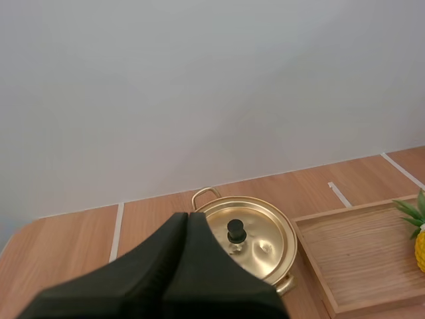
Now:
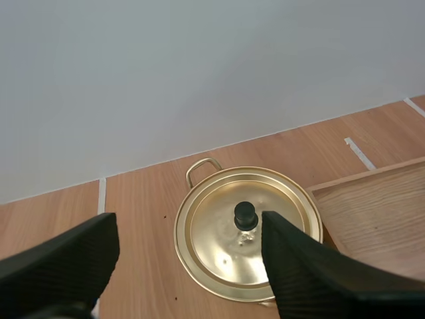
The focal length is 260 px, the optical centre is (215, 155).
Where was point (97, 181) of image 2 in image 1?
[117, 205]
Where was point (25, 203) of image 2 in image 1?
[54, 220]
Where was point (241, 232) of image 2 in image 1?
[232, 244]
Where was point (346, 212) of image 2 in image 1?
[324, 241]
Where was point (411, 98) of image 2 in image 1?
[387, 153]
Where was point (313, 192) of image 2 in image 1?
[296, 222]
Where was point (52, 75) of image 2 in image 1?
[99, 117]
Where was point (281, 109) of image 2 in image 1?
[274, 155]
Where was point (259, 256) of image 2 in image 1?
[245, 263]
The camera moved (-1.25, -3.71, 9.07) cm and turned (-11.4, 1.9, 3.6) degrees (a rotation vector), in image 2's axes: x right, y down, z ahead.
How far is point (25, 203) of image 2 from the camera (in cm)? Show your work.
In image 1: (54, 220)
Lens distortion: small
With the camera's turn undone = (54, 220) rotated by (11.4, -1.9, -3.6) degrees = (50, 178)
Shift in x = 50 − 25 = 25 px
Pixels from centre = 50 − 215 = -165 px
Depth = (focal length × move right − pixels from centre × move ahead) / shift = (260 × (-1.25) − (-165) × 9.07) / 25 = (-325 − (-1496.55)) / 25 = 1171.55 / 25 = 46.9 cm
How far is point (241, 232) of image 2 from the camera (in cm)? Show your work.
In image 1: (232, 244)
Lens distortion: small
With the camera's turn undone = (232, 244) rotated by (11.4, -1.9, -3.6) degrees = (226, 188)
Shift in y = 188 − 232 = -44 px
Pixels from centre = 188 − 155 = 33 px
Depth = (focal length × move down − pixels from centre × move ahead) / shift = (260 × (-3.71) − 33 × 9.07) / (-44) = (-964.6 − 299.31) / (-44) = -1263.91 / (-44) = 28.7 cm
